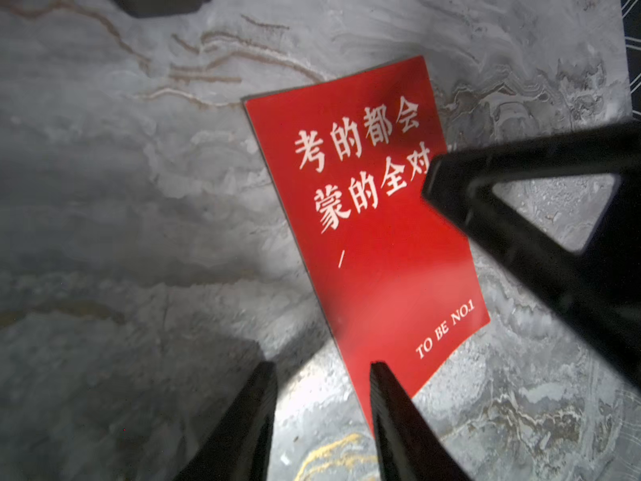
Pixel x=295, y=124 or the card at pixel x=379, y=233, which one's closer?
pixel x=295, y=124
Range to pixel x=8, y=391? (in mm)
70
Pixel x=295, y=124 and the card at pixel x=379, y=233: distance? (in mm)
57
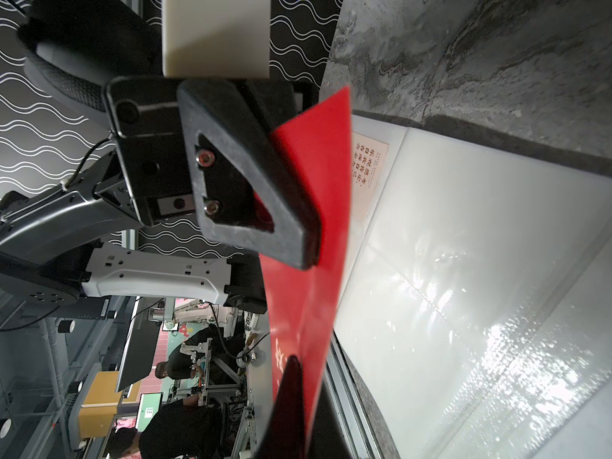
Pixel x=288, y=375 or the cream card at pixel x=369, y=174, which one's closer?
pixel x=288, y=375
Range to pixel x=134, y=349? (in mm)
867
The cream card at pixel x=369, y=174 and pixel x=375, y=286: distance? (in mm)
129
